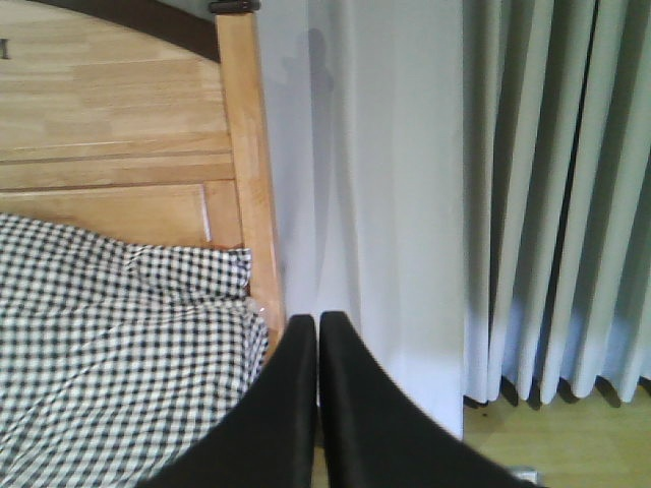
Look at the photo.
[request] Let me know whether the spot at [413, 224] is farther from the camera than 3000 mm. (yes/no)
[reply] no
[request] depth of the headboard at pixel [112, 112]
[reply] 922 mm
